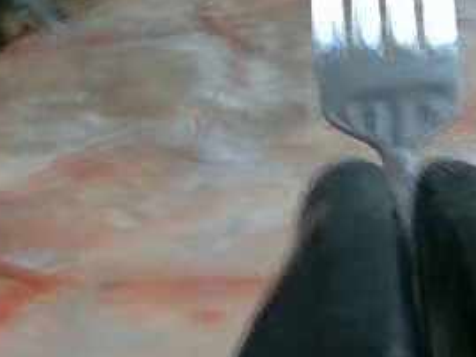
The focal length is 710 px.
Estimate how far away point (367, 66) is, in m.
0.117
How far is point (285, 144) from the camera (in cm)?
45.3
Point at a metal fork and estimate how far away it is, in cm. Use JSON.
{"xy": [388, 78], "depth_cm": 11.6}
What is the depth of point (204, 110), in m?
0.527
